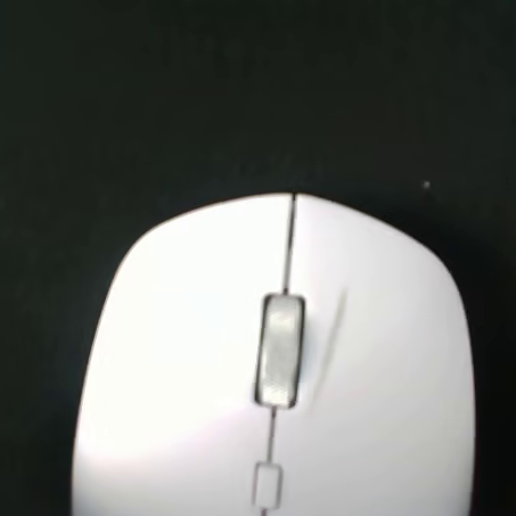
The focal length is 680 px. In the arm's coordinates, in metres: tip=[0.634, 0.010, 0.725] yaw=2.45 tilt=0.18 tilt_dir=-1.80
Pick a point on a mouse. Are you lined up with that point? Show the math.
Mouse: pixel (312, 376)
Spot straight below the gripper: (246, 454)
Offset right in the image ~ 0.011 m
Offset up in the image ~ 0.017 m
Image right, in the arm's axes = (cos(yaw), sin(yaw)) = (cos(2.45), sin(2.45)) = (-0.770, 0.638)
Image up, in the arm's axes = (-sin(yaw), cos(yaw)) = (-0.638, -0.770)
Move = offset right * image right + offset up * image up = 0.011 * (-0.770, 0.638) + 0.017 * (-0.638, -0.770) = (-0.019, -0.006) m
Target = tip + move = (0.634, 0.010) + (-0.019, -0.006) = (0.615, 0.004) m
Distance to move = sqrt((-0.019)**2 + (-0.006)**2) = 0.01992 m
Lined up (within 0.02 m)? 0.01992 < 0.02, so yes
